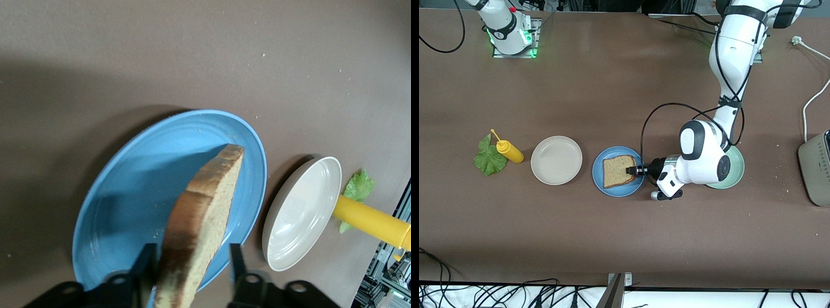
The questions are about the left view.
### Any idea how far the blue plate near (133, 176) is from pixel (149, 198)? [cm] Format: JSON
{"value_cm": 2.8}

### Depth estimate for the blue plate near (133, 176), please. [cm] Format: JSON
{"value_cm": 20.1}

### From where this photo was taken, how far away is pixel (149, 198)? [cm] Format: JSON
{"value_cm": 21.9}

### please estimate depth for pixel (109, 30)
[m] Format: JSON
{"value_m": 0.165}

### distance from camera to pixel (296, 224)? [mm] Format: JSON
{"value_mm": 447}

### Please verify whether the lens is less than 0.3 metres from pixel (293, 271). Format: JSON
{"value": false}

